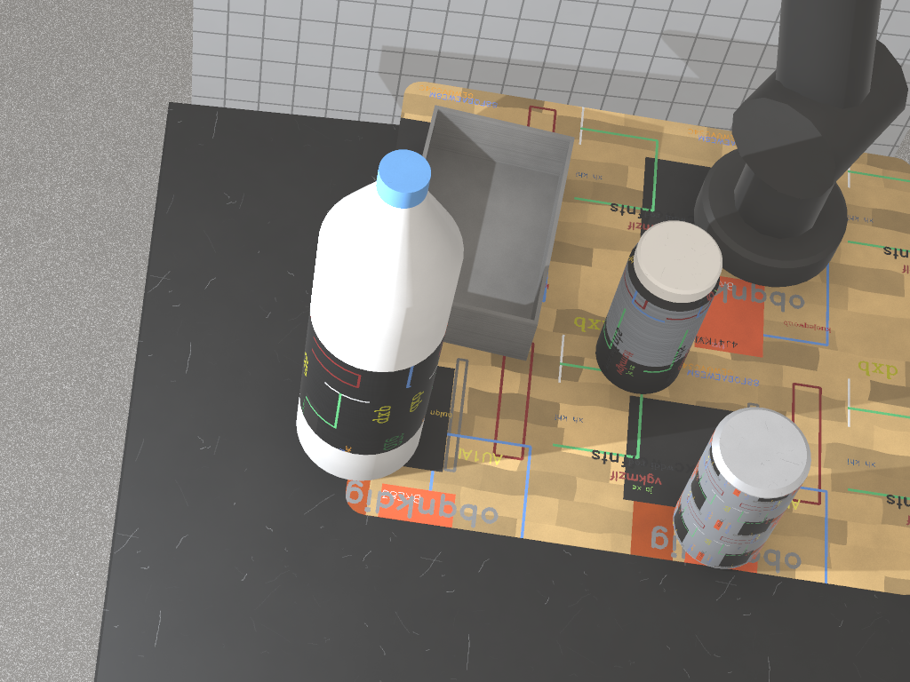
farther from viewpoint the bin @ x=498, y=222 vs the bottle @ x=377, y=321	The bin
measured depth of the can @ x=741, y=487	4.1 feet
the jar @ x=658, y=306 distance from viewpoint	4.3 feet
